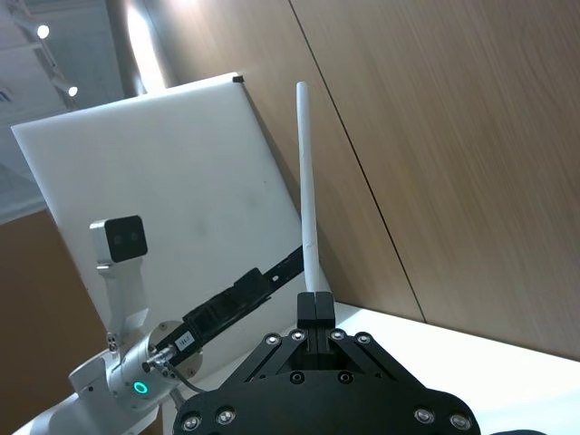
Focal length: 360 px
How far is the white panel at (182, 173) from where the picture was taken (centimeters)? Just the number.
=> 84.0
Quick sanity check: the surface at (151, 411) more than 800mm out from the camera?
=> no
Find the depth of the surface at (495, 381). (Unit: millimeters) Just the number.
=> 458
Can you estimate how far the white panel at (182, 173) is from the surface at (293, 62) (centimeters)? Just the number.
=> 35.9
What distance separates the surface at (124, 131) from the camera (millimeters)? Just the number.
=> 790
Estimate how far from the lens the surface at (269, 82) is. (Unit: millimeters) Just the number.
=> 803
